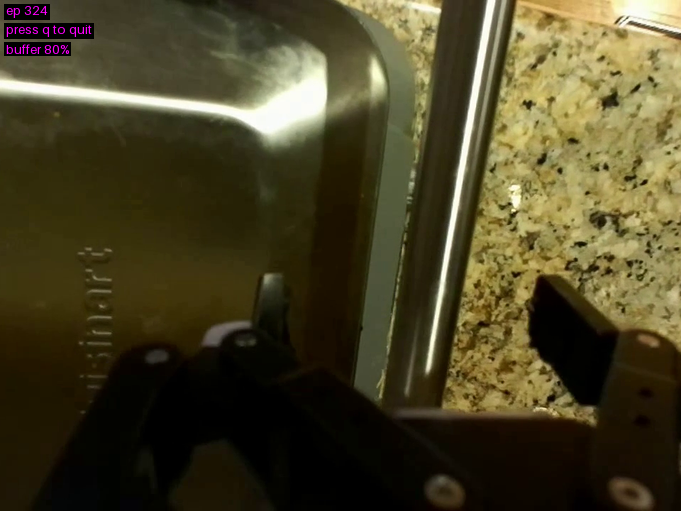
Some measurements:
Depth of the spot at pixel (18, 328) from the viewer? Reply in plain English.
Approximately 7.7 in.

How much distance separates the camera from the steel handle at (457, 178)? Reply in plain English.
Roughly 5.9 in from the viewpoint.

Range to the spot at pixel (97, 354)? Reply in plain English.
The camera is 8.0 in from the spot at pixel (97, 354).

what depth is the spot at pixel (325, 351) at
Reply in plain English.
The spot at pixel (325, 351) sits about 9.1 in away.

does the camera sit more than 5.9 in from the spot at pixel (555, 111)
yep

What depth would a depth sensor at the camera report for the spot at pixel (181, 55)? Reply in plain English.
I'd estimate 7.3 in.

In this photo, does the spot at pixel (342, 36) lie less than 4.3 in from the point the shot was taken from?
nope

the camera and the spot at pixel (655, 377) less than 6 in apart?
yep

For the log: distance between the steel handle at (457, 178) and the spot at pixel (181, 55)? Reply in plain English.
I get 4.3 in.

